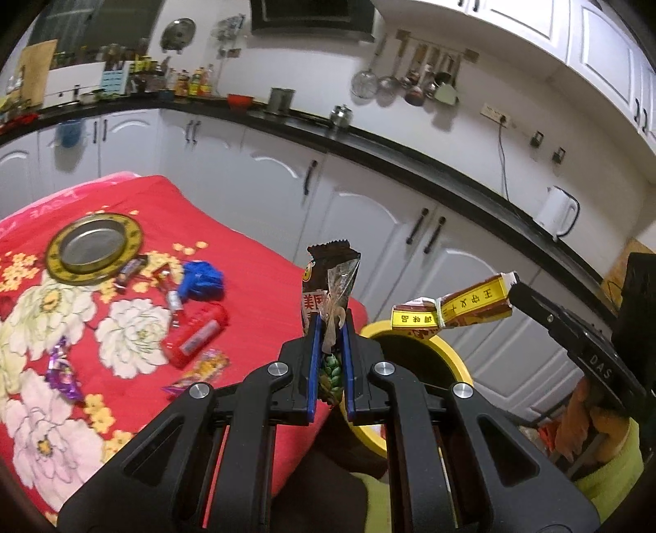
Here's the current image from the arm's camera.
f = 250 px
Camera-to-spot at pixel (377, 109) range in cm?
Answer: It's 113.2 centimetres away.
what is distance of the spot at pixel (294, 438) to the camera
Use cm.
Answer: Depth: 20.6 centimetres.
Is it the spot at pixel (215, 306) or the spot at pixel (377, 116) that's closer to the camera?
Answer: The spot at pixel (215, 306) is closer.
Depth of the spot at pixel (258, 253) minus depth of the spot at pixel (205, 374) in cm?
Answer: The spot at pixel (258, 253) is 20.2 centimetres farther back.
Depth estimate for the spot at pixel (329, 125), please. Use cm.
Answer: About 118.4 centimetres from the camera.
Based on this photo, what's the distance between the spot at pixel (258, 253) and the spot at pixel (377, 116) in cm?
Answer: I get 110.7 centimetres.
